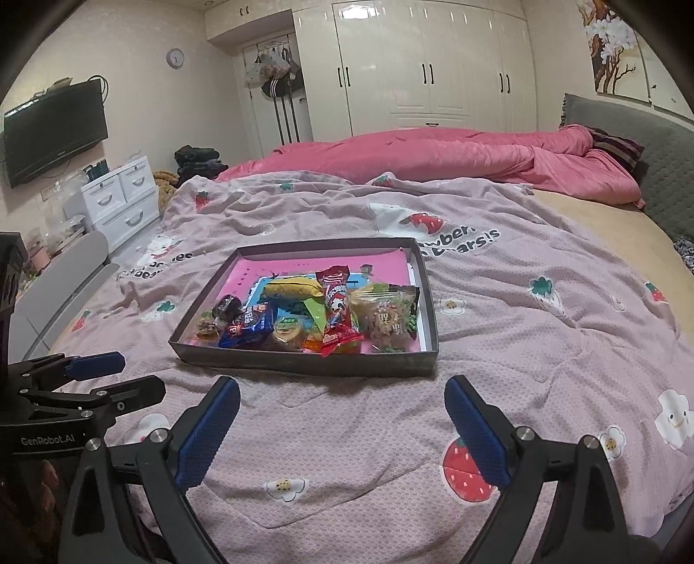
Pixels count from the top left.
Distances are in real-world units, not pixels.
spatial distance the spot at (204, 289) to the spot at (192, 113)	261 cm
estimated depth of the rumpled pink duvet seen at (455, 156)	69 cm
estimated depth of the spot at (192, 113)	176 cm
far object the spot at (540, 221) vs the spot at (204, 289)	The spot at (540, 221)
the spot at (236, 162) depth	269 cm
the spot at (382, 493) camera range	16 cm
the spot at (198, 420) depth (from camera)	7 cm
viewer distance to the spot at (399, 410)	22 cm
